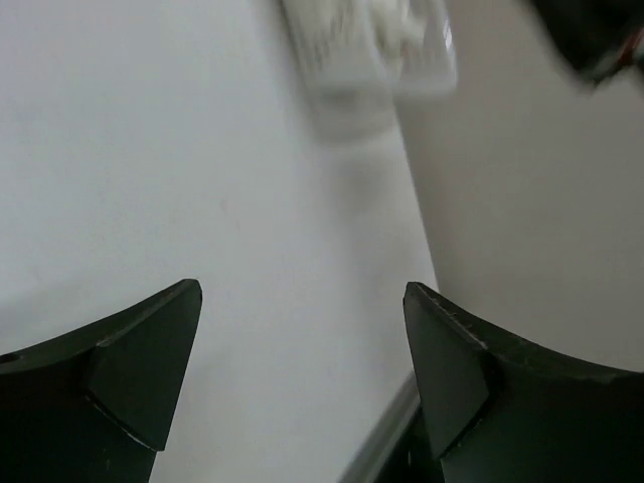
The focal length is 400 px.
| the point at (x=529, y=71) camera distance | 550 millimetres |
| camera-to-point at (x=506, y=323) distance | 679 millimetres |
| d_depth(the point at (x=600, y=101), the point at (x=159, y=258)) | 246 millimetres |
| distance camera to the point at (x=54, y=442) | 70 millimetres |
